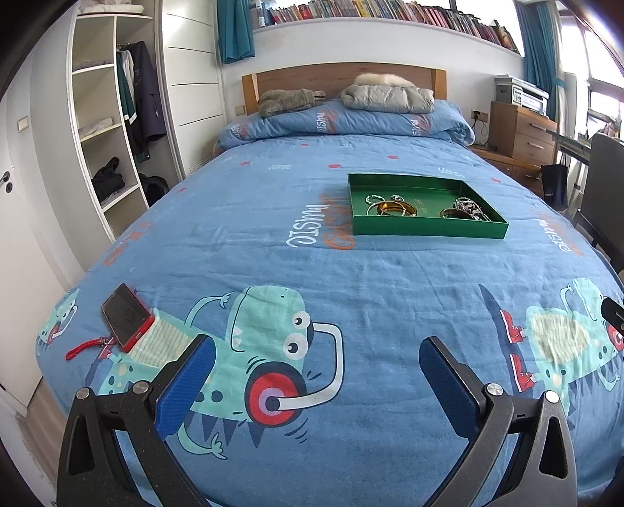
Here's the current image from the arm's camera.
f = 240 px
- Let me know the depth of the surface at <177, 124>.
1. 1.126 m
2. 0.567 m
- 1. 1.126 m
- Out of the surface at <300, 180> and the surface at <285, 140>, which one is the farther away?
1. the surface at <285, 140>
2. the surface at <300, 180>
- 1. the surface at <285, 140>
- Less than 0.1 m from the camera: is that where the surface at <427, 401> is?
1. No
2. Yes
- 1. No
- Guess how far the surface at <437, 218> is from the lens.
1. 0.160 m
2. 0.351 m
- 2. 0.351 m
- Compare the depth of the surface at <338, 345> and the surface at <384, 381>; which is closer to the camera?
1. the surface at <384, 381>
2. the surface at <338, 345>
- 1. the surface at <384, 381>
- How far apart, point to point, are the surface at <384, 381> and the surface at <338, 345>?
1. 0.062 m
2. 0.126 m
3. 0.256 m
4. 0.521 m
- 1. 0.062 m
